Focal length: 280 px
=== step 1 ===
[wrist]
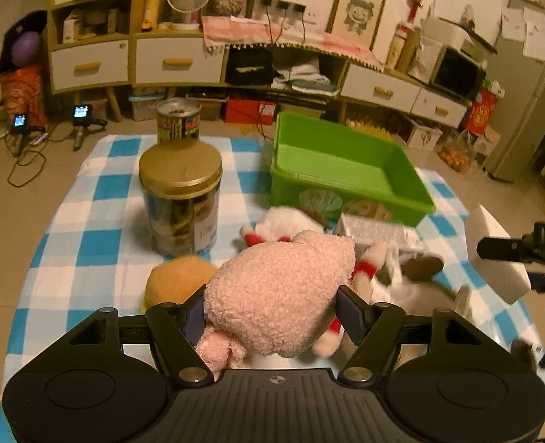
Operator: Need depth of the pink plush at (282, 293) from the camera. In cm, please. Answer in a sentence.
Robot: The pink plush at (282, 293) is at a depth of 12.2 centimeters.
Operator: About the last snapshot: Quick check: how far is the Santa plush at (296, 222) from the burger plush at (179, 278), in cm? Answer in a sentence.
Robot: The Euclidean distance from the Santa plush at (296, 222) to the burger plush at (179, 278) measures 15.2 centimeters.
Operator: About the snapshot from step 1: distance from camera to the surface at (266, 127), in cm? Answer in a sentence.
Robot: The surface at (266, 127) lies at roughly 120.4 centimeters from the camera.
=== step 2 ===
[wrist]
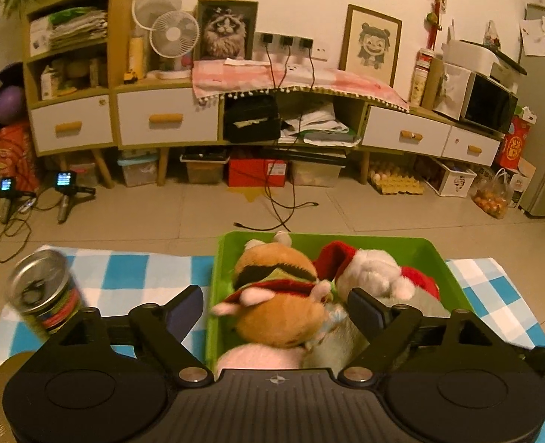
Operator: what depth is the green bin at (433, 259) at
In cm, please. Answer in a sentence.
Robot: Seen from the camera, the green bin at (433, 259) lies at a depth of 28.4 centimeters.
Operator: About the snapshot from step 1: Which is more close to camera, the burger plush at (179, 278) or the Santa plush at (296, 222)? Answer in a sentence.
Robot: Between the burger plush at (179, 278) and the Santa plush at (296, 222), the one more in the foreground is the burger plush.
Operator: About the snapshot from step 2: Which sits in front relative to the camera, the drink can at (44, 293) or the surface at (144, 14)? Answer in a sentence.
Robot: Between the drink can at (44, 293) and the surface at (144, 14), the one closer to the camera is the drink can at (44, 293).
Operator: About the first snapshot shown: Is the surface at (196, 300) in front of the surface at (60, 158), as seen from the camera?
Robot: yes
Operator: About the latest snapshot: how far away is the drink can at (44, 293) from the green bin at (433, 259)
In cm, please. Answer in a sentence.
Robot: Measured in 3D, the distance from the green bin at (433, 259) to the drink can at (44, 293) is 35.9 centimeters.
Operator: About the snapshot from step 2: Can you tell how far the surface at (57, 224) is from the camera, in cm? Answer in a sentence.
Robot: The distance between the lens and the surface at (57, 224) is 77.6 centimeters.
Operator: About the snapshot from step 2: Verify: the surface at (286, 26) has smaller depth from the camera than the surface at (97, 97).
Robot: no
